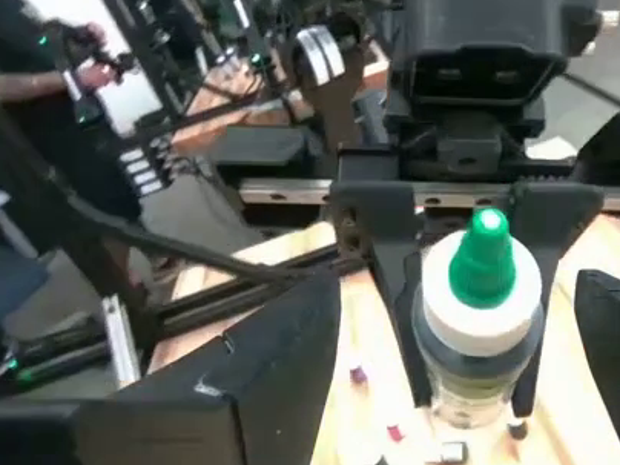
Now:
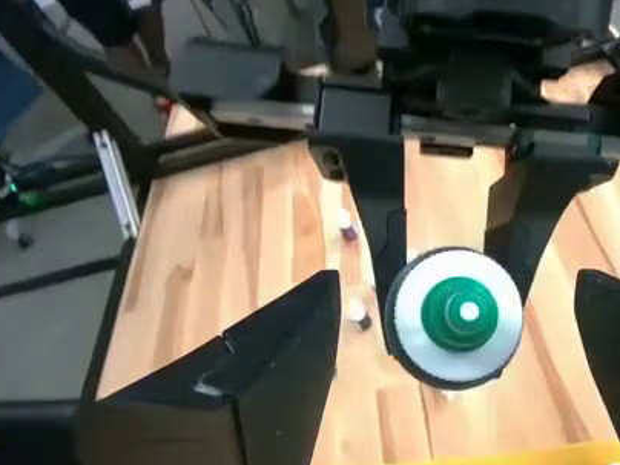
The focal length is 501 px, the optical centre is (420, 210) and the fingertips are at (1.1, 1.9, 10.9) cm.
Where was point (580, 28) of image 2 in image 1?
[549, 52]
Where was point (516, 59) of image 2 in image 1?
[500, 116]
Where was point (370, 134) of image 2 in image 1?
[384, 184]
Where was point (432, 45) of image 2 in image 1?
[428, 112]
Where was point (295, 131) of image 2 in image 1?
[315, 206]
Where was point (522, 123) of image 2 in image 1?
[515, 180]
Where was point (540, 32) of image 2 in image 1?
[517, 67]
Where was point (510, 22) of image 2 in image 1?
[491, 54]
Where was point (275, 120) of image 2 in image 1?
[297, 195]
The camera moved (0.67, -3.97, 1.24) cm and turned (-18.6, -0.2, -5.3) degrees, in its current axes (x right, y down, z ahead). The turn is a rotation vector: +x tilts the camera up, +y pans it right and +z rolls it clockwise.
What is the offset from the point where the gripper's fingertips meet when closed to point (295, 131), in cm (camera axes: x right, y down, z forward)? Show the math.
Same point in image 1: (315, 206)
Lens distortion: small
Without the rotation = (315, 206) rotated by (18.6, 0.2, 5.3) degrees = (319, 27)
Disparity in y = 27 − 131 = -104 px
Pixels from centre = 27 − 210 = -183 px
Depth = (focal length × move down − pixels from centre × move ahead) / disparity = (501 × (-3.97) − (-183) × 1.24) / (-104) = (-1988.97 − (-226.92)) / (-104) = -1762.05 / (-104) = 16.9 cm
Right of the camera = (x − centre x) × depth / focal length = (295 − 420) × 16.9 / 501 = -4.2 cm
Down from the camera = (y − centre y) × depth / focal length = (131 − 210) × 16.9 / 501 = -2.7 cm
From the fingertips = (right, down, depth) − fingertips = (-4.2, -2.7, 16.9) − (1.1, 1.9, 10.9) = (-5.3, -4.6, 6.0) cm
Between the fingers? no
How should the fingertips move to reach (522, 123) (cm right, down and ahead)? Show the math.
Same point in image 1: (515, 180)
Lens distortion: small
Without the rotation = (515, 180) rotated by (18.6, 0.2, 5.3) degrees = (534, 18)
Disparity in y = 18 − 123 = -105 px
Pixels from centre = 18 − 210 = -192 px
Depth = (focal length × move down − pixels from centre × move ahead) / disparity = (501 × (-3.97) − (-192) × 1.24) / (-105) = (-1988.97 − (-238.08)) / (-105) = -1750.89 / (-105) = 16.7 cm
Right of the camera = (x − centre x) × depth / focal length = (522 − 420) × 16.7 / 501 = 3.4 cm
Down from the camera = (y − centre y) × depth / focal length = (123 − 210) × 16.7 / 501 = -2.9 cm
From the fingertips = (right, down, depth) − fingertips = (3.4, -2.9, 16.7) − (1.1, 1.9, 10.9) = (2.3, -4.8, 5.8) cm
Between the fingers? no
